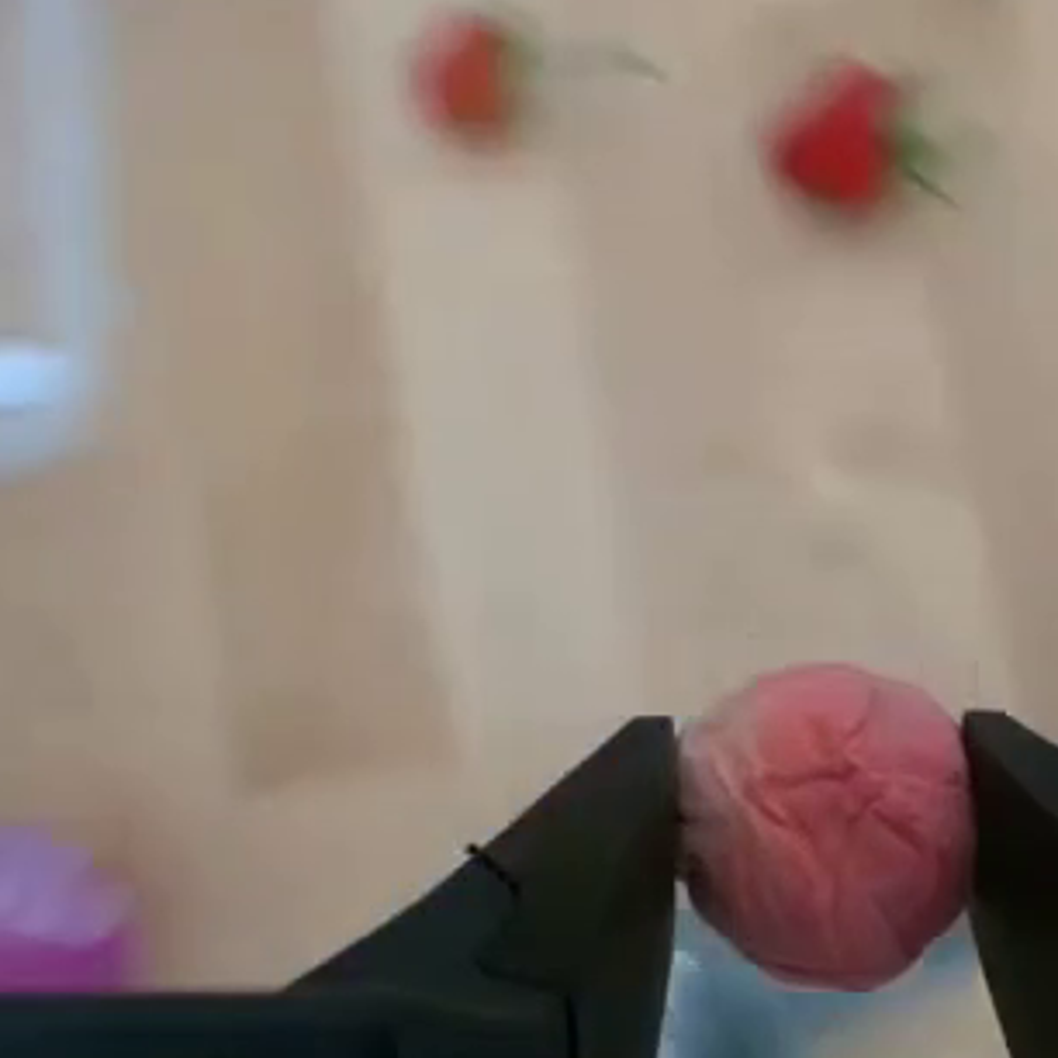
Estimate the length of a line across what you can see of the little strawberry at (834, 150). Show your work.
Real size ≈ 3.5 cm
Edges: (781, 177), (908, 114)
Apparent size = √((908 - 781)² + (177 - 114)²) = 142 px
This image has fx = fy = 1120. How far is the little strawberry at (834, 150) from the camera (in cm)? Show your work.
Distance from the camera = focal length × real size / apparent size = 1120 × 3.5 / 142 = 27.6 cm
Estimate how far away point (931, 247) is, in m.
0.30
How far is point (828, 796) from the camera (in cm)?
9.1
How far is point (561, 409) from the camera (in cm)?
27.5
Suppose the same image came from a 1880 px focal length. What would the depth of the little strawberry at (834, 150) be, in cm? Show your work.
Distance from the camera = focal length × real size / apparent size = 1880 × 3.5 / 142 = 46.3 cm
